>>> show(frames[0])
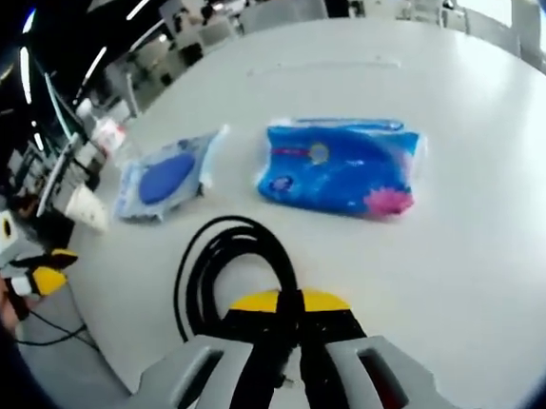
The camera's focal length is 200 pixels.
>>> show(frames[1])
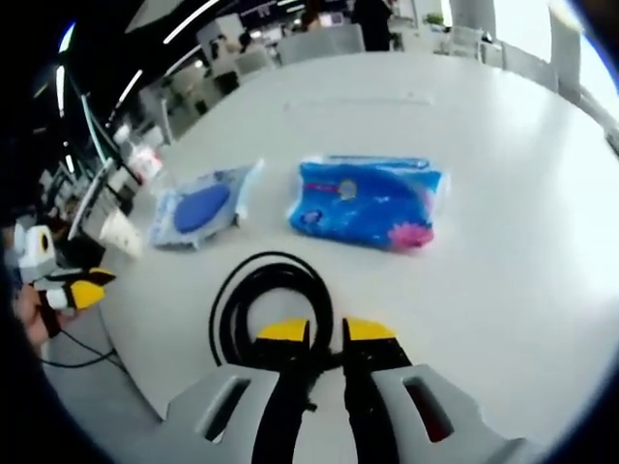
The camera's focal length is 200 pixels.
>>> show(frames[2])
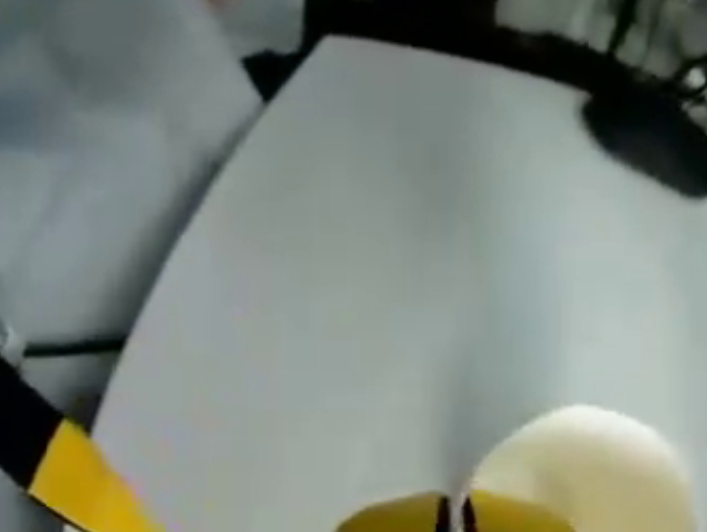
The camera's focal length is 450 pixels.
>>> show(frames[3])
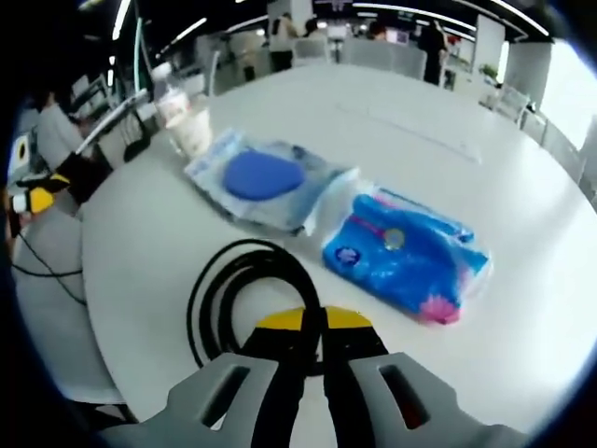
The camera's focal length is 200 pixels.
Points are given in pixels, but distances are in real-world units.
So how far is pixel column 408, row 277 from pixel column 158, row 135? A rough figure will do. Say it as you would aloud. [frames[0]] Forty-six centimetres
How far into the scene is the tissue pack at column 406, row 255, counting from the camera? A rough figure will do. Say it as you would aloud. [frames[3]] Fifteen centimetres
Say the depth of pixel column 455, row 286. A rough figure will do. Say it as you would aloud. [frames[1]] Thirteen centimetres
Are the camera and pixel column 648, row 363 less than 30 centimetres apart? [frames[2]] Yep
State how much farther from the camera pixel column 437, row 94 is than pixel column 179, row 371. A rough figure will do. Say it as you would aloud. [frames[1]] Sixteen centimetres
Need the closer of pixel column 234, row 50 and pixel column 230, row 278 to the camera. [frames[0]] Pixel column 230, row 278
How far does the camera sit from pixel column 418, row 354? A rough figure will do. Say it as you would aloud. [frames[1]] Eleven centimetres
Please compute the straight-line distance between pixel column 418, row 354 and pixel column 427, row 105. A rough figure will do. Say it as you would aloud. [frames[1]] Thirty-six centimetres
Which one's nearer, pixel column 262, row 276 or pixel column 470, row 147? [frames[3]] Pixel column 262, row 276
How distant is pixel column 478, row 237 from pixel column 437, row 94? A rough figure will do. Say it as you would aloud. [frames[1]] Thirty-three centimetres
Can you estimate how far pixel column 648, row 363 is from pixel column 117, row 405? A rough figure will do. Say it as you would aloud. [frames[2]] Twenty-five centimetres
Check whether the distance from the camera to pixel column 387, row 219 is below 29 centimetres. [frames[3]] Yep
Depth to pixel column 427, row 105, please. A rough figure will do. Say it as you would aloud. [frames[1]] Twenty-seven centimetres
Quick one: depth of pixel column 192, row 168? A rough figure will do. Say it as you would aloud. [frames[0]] Twenty-three centimetres
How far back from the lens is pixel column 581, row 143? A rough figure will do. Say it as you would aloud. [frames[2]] Twenty-four centimetres
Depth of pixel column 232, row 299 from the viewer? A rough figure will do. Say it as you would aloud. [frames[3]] Fourteen centimetres
